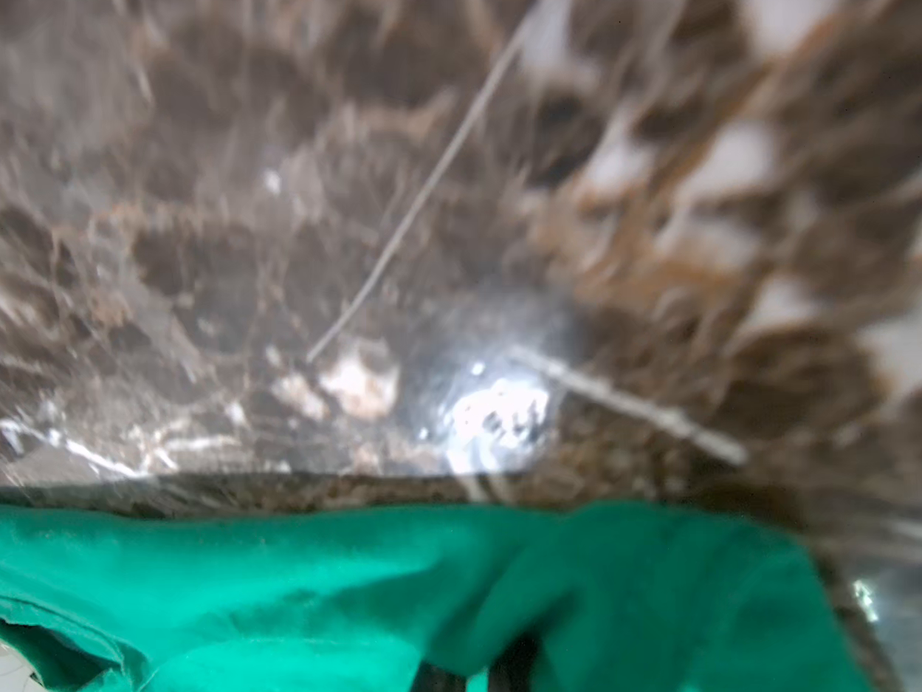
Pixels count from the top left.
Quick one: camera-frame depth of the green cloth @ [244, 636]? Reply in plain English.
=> Roughly 14.5 cm from the viewpoint.
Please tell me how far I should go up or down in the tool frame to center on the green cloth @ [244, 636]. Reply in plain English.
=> You'd move 4.2 cm down.
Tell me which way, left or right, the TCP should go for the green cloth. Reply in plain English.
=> Left, as far as I can tell.
